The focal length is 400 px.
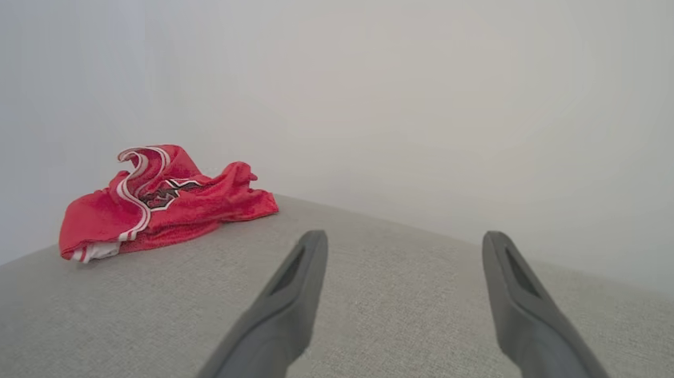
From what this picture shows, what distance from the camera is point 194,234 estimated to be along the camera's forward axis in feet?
1.660

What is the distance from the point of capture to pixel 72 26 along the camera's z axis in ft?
2.956

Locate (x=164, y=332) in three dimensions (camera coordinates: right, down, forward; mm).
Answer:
(-138, 116, 352)

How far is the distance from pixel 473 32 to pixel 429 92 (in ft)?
0.364

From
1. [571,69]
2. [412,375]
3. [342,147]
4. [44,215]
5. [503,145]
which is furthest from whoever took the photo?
[44,215]

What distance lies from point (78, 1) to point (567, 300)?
105.7cm

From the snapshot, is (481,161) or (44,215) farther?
(44,215)

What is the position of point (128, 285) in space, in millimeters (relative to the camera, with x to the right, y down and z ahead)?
(-199, 93, 422)

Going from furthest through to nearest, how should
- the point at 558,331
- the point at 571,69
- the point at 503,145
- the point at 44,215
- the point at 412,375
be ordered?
the point at 44,215
the point at 503,145
the point at 571,69
the point at 412,375
the point at 558,331

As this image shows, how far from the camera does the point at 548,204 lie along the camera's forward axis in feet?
1.819

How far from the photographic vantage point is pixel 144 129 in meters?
1.071

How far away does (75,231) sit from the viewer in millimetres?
465

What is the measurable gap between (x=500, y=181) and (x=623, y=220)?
0.579 ft

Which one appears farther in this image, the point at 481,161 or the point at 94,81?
the point at 94,81

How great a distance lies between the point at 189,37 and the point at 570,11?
2.514 feet

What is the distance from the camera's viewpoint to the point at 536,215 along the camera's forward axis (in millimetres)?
571

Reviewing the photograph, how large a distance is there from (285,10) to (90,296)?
1.774ft

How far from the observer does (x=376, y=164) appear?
28.15 inches

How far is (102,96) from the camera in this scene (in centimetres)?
97.8

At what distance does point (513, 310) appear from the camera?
0.079 m

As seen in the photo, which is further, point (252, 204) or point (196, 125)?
point (196, 125)

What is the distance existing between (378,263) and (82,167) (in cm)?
83.7

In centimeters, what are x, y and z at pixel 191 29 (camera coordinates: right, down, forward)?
(-30.6, -34.1, 89.2)
